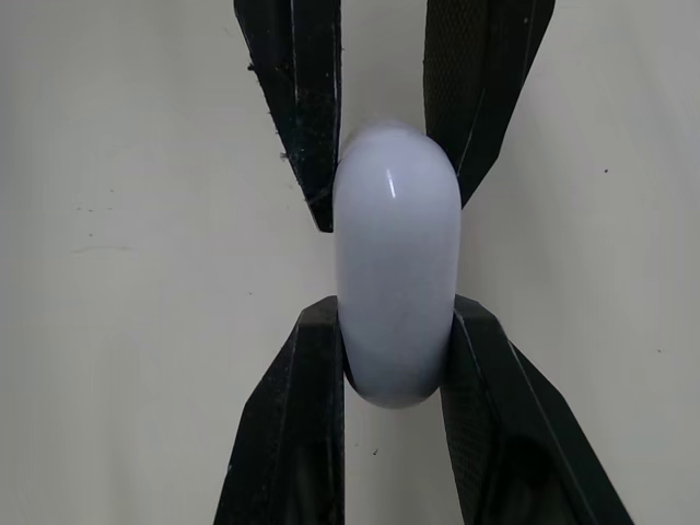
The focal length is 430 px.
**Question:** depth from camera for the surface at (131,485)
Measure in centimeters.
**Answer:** About 15.6 cm from the camera.

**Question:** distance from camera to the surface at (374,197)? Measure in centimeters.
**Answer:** Maybe 6.6 cm.

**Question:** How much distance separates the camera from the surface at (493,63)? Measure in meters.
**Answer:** Roughly 0.072 m.

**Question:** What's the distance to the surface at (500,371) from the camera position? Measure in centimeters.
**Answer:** It's 6.5 cm away.

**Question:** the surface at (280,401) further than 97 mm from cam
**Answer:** no

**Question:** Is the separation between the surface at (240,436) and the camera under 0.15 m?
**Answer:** yes

